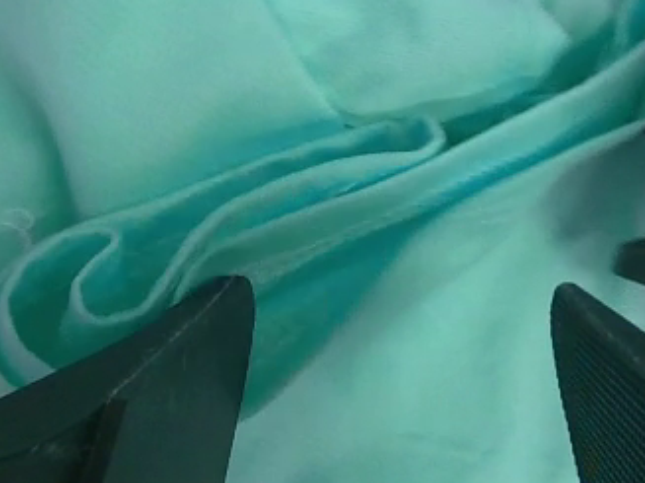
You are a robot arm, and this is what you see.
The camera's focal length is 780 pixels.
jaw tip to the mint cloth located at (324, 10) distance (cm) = 6.1
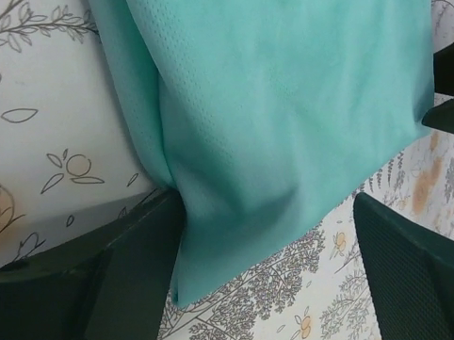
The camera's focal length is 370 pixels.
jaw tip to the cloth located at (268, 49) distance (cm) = 6.0
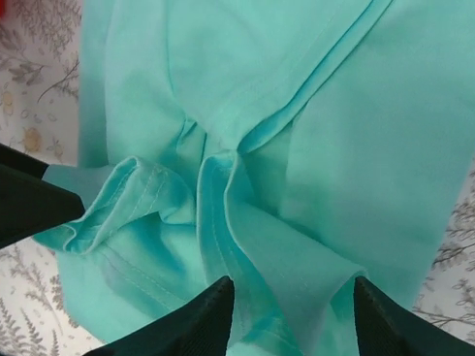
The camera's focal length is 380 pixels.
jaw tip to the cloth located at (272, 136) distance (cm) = 8.2
